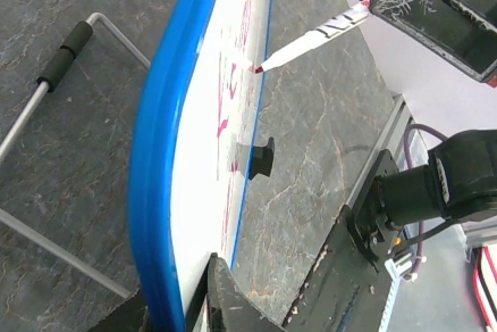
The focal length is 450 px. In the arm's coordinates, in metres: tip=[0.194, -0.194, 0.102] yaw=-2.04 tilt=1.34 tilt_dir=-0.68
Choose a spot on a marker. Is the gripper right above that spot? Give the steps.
Marker: at (351, 17)
Where the gripper would land: (53, 309)
Offset right in the image ~ 0.089 m
Offset up in the image ~ 0.148 m
Image right, in the arm's axes = (cos(yaw), sin(yaw)) = (cos(-2.04), sin(-2.04)) = (-0.452, -0.892)
Image up, in the arm's axes = (-sin(yaw), cos(yaw)) = (0.892, -0.452)
Move = offset right * image right + offset up * image up = 0.089 * (-0.452, -0.892) + 0.148 * (0.892, -0.452) = (0.092, -0.146) m
Goal = tip + move = (0.194, -0.194) + (0.092, -0.146) = (0.286, -0.340) m
Distance to move = sqrt(0.092**2 + (-0.146)**2) = 0.173 m
Lined up (within 0.02 m)? 0.173 >= 0.02, so no
